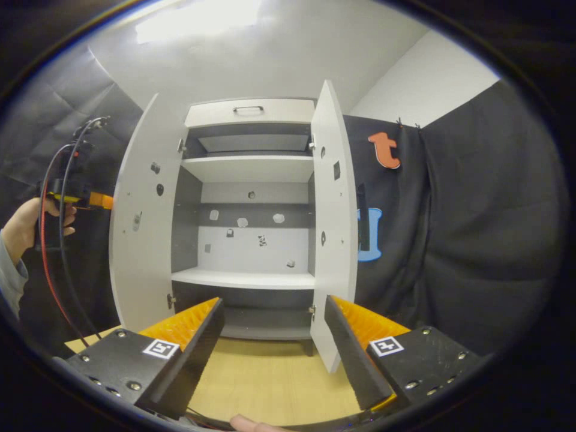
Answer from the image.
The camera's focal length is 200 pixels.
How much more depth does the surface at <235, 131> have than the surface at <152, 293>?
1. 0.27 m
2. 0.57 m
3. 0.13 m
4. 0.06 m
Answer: 1
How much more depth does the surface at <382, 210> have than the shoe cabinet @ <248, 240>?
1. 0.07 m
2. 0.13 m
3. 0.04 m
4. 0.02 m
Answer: 2
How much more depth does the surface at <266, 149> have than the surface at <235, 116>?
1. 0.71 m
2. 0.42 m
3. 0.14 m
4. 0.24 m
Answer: 4
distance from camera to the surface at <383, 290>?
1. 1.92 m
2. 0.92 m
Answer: 2
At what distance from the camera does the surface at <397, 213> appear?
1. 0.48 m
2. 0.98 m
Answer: 2
